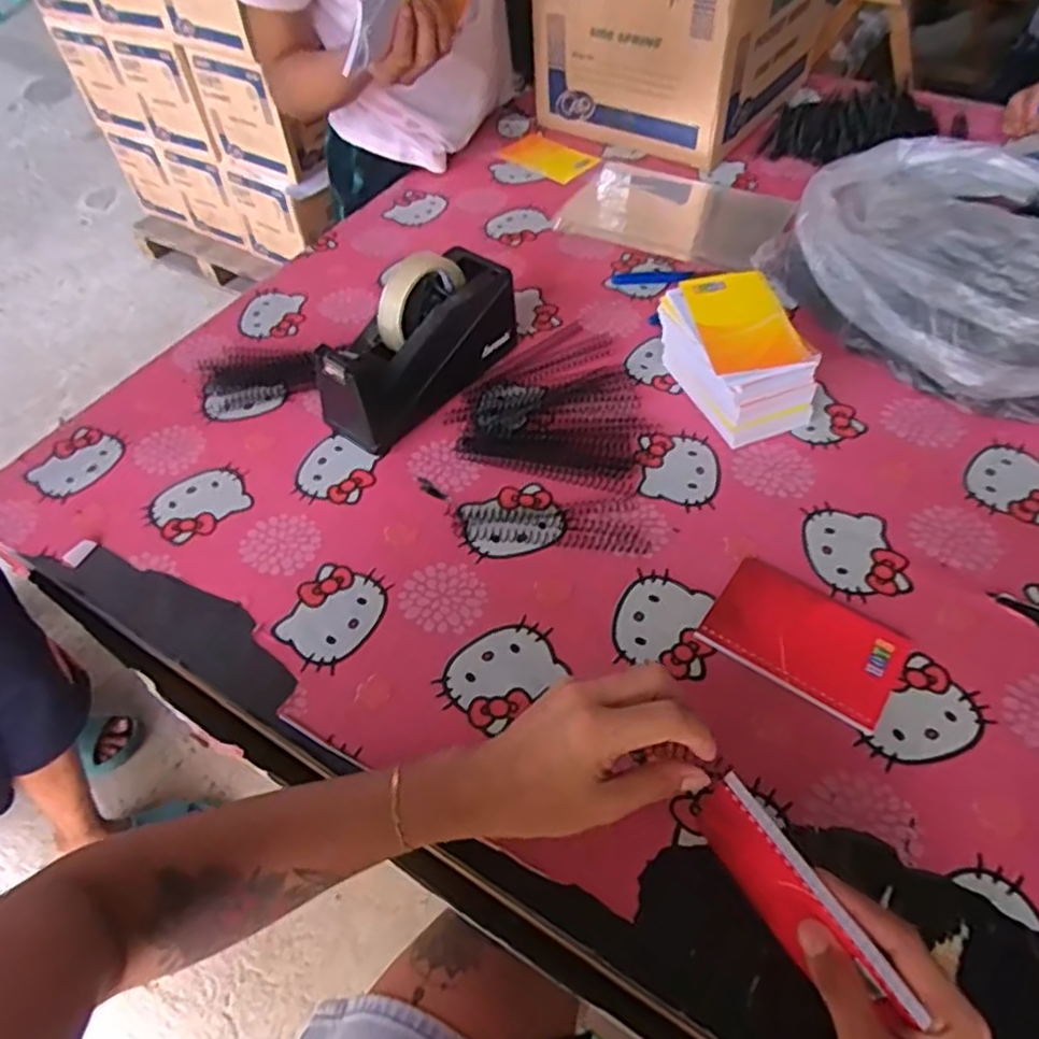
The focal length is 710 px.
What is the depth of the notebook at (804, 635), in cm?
51.5
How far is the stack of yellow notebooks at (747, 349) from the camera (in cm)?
64.6
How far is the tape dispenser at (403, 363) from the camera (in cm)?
65.9
